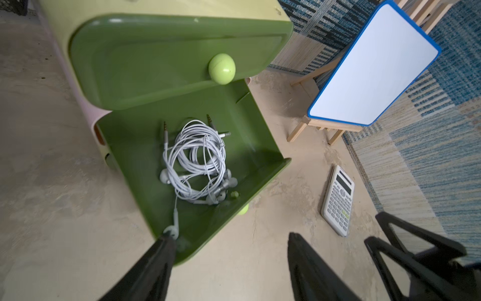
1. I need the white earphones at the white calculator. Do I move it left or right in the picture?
Right.
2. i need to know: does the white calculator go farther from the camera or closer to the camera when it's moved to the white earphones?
Closer.
